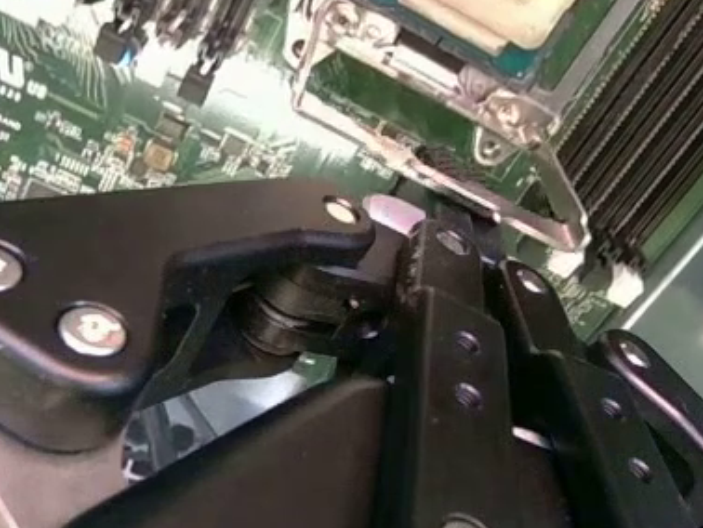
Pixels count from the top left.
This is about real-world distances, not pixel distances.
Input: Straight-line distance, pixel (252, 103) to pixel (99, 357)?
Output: Roughly 13.2 cm.
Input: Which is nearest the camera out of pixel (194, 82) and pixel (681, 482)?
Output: Pixel (681, 482).
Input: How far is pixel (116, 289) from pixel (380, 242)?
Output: Roughly 5.6 cm.
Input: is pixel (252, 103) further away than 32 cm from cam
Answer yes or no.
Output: No.
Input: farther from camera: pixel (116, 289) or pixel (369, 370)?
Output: Pixel (369, 370).
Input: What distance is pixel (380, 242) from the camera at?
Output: Roughly 12.5 cm.
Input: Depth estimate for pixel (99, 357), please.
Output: Roughly 6.9 cm.
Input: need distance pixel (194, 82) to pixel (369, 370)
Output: Roughly 9.7 cm.
